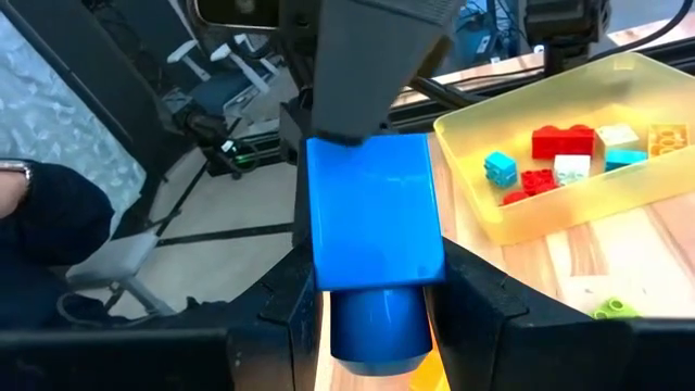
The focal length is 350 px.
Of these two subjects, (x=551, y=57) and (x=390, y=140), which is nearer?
(x=390, y=140)

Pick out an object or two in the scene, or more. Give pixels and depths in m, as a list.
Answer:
- yellow tray (532, 218): 0.343 m
- blue block (374, 261): 0.084 m

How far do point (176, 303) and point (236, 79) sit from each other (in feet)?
4.512

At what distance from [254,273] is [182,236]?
76.9 cm

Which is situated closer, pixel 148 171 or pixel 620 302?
pixel 620 302

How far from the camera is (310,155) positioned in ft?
0.287

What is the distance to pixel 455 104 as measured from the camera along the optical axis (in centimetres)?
52.5

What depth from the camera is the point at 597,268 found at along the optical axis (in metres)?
0.316

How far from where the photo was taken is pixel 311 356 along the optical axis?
80mm

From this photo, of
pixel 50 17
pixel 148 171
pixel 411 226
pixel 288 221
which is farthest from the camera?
pixel 148 171

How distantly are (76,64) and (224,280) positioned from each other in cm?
177.2

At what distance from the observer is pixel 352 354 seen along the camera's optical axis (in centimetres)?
8.4

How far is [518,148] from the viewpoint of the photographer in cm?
46.7

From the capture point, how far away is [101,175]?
2231 millimetres

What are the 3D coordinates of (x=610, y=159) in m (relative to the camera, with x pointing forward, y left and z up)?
(0.362, -0.274, 0.036)

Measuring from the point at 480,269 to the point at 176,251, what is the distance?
7.543ft

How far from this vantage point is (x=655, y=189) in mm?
335

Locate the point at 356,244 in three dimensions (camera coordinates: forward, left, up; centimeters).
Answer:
(8.4, -0.2, -1.2)
